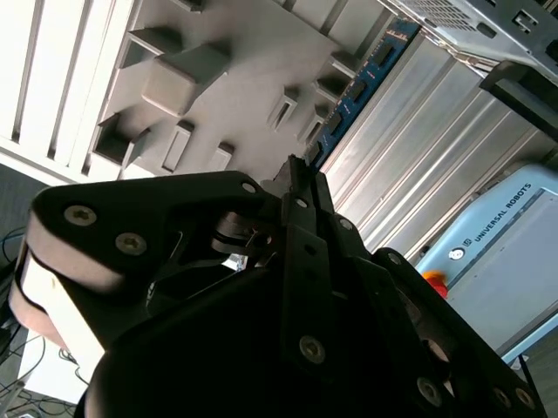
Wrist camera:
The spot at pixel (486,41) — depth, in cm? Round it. 20
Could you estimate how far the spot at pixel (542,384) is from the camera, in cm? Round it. 189
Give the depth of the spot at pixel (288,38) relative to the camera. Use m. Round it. 0.31
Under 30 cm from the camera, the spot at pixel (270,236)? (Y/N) Y
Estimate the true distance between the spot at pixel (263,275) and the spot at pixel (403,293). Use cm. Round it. 5
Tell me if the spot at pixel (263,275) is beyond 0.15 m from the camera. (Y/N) N
